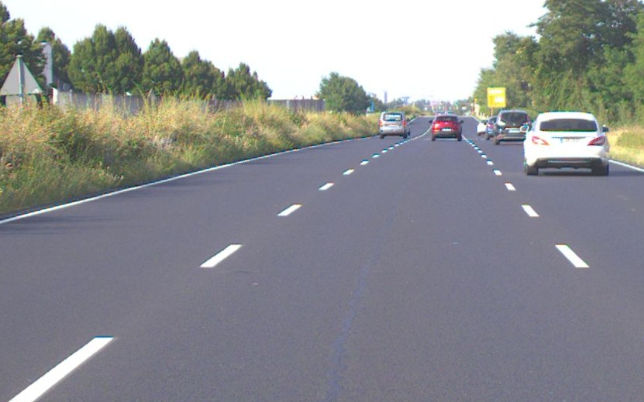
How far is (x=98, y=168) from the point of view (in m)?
47.9

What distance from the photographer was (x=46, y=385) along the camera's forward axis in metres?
14.2

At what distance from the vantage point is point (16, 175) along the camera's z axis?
4097 cm

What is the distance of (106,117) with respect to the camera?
168ft
